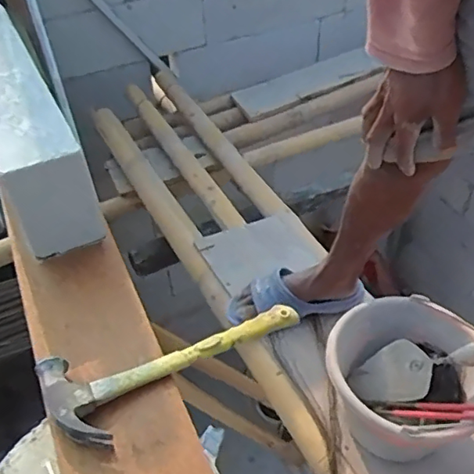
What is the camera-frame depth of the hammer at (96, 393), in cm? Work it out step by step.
Edge pixels: (38, 380), (299, 322)
Real span parallel to the image plane ≈ 29.6 cm
Apparent span = sqrt((299 - 38)^2 + (380 - 322)^2) = 267 px
Focal length ≈ 530 px
Distance = focal length * real span / apparent span = 530 * 29.6 / 267 = 58.8 cm
